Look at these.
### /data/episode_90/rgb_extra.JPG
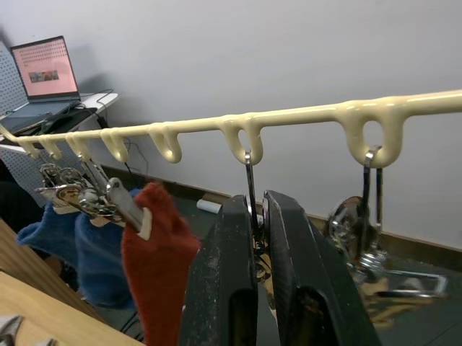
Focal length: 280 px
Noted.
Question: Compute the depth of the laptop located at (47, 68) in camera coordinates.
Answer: 41.1 in

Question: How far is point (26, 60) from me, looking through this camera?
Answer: 41.4 in

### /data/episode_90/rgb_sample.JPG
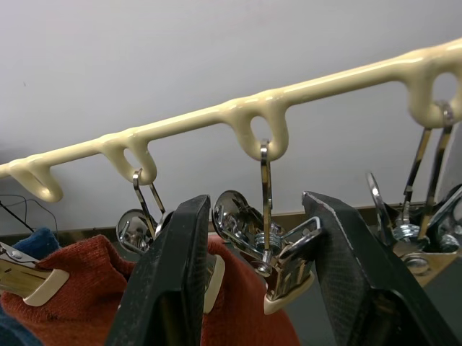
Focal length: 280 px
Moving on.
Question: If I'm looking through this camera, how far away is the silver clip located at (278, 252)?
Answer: 3.7 in

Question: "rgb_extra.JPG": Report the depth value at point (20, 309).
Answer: 14.8 in

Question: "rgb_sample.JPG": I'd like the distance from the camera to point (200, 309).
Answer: 3.1 in

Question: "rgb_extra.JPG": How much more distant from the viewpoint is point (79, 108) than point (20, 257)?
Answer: 19.3 in

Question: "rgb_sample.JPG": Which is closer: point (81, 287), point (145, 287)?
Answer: Point (145, 287)

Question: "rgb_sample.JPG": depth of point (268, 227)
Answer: 3.9 in

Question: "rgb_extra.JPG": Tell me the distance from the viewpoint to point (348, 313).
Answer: 2.3 in

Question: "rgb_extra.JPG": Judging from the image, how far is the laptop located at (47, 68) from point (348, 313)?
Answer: 50.7 in

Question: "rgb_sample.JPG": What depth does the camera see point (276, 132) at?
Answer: 3.8 in

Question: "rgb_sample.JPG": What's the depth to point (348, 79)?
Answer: 3.4 in

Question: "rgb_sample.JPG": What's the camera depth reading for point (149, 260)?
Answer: 2.7 in

